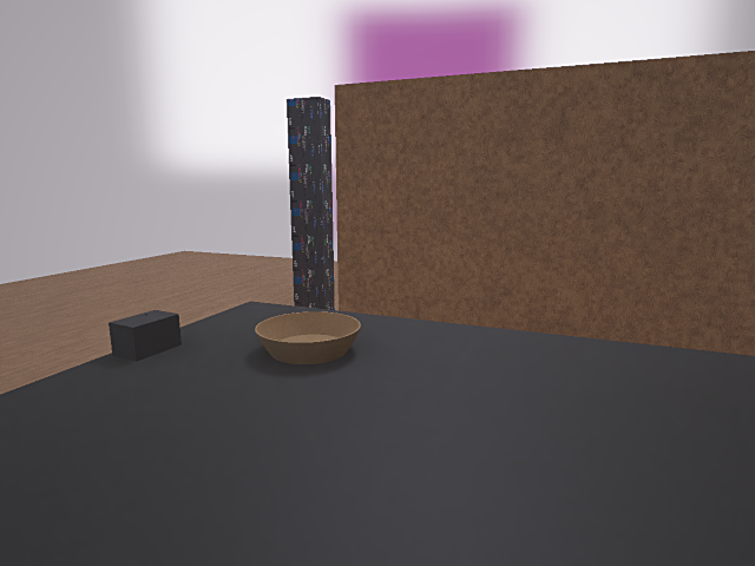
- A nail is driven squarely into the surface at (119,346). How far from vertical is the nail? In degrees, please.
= 90
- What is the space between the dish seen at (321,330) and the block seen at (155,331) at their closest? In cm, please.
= 9.7
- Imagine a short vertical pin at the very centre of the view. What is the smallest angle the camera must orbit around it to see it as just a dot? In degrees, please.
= 78
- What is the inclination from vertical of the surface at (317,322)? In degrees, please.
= 27
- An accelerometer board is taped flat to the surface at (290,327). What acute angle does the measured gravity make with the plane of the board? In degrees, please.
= 29
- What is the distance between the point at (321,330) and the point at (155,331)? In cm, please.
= 18.9
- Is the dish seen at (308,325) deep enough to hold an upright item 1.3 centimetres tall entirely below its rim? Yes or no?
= Yes.
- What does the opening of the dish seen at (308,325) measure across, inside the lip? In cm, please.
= 11.5
